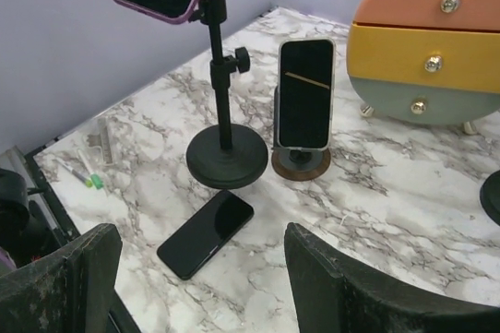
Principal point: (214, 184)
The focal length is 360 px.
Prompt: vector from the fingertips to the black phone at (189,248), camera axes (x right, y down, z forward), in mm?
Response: (-29, 72, 367)

